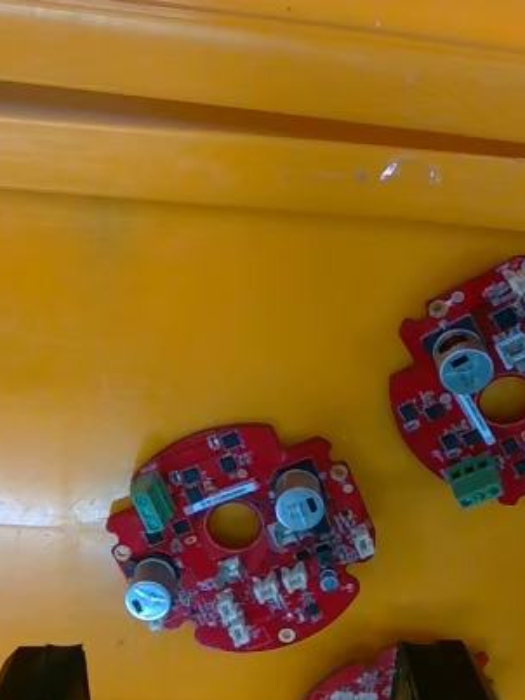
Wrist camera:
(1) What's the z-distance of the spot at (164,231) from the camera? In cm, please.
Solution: It's about 21.0 cm away.
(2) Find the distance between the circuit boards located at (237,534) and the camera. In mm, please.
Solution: 252 mm.
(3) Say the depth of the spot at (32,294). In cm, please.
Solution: Approximately 21.5 cm.
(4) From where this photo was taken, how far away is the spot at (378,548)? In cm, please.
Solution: Depth: 26.3 cm.
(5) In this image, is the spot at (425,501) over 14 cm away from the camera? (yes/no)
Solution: yes
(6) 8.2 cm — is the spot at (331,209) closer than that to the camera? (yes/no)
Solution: no
